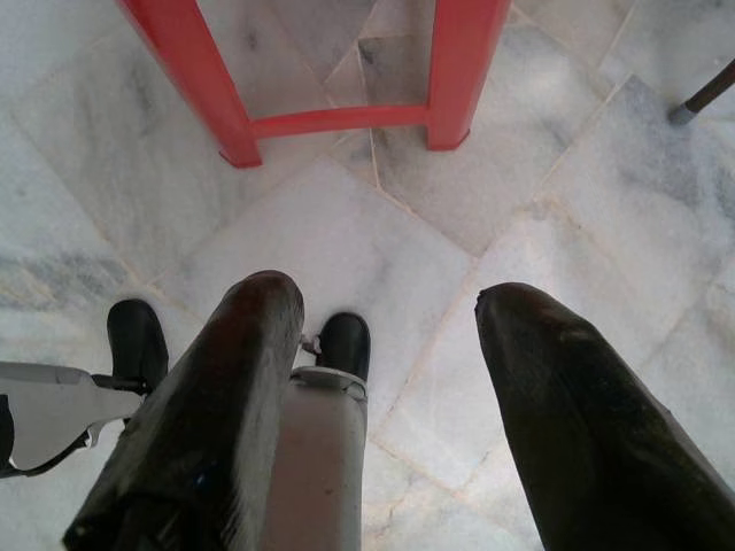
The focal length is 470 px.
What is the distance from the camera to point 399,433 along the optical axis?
0.651 metres

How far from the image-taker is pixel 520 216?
0.648 m

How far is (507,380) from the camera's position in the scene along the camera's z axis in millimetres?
87

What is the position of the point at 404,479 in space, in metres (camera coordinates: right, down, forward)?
(0.057, 0.293, 0.651)

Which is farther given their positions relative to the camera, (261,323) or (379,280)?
(379,280)

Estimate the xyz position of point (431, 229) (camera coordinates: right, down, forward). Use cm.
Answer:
(9.3, -6.0, 64.9)

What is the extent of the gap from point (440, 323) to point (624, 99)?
0.409m

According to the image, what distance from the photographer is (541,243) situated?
648 mm

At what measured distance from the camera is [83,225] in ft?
2.161

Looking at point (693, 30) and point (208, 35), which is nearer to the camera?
point (208, 35)

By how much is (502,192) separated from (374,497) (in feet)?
1.533

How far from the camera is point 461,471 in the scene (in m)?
0.649

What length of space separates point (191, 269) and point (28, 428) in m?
0.318

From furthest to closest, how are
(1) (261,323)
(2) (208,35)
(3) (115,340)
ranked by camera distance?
(3) (115,340) → (2) (208,35) → (1) (261,323)

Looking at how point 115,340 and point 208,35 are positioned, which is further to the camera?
point 115,340

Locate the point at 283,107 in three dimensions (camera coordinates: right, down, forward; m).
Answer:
(-0.115, -0.232, 0.650)

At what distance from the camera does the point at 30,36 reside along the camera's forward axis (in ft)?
2.156

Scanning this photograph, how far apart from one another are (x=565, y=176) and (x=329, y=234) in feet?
1.127

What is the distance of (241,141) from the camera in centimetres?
55.1

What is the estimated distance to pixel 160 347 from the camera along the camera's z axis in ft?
2.081

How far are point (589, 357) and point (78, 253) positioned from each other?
0.740m

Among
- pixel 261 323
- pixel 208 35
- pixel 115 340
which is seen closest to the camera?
pixel 261 323

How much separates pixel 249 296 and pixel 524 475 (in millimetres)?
58
